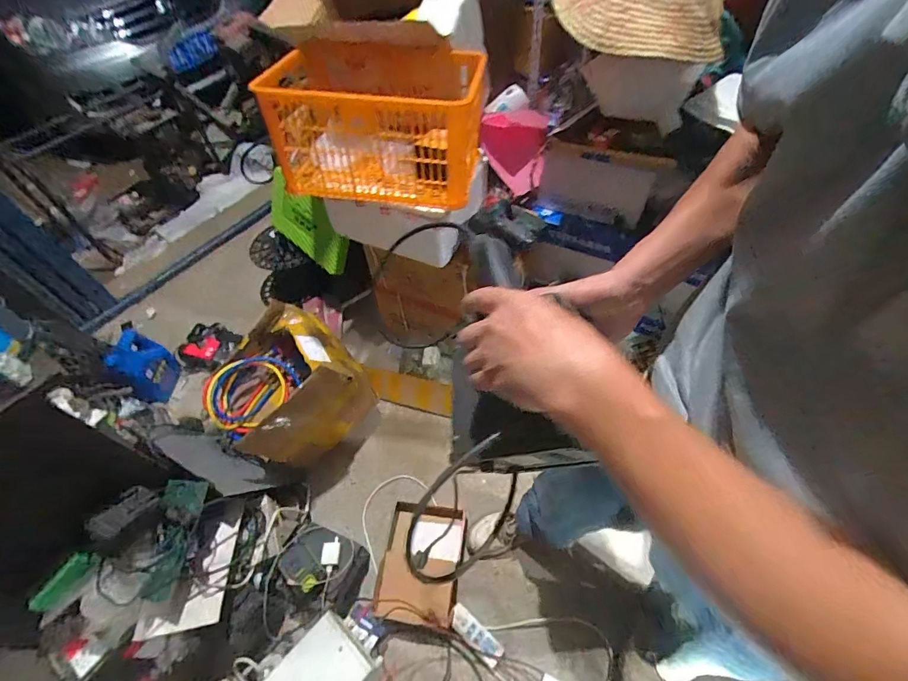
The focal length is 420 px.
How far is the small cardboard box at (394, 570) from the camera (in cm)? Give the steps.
Edges: (431, 505), (415, 625)
Real size ≈ 33.7 cm
Apparent size = √((431 - 415)² + (625 - 505)²) = 121 px
Distance from the camera = focal length × real size / apparent size = 420 × 33.7 / 121 = 117.0 cm
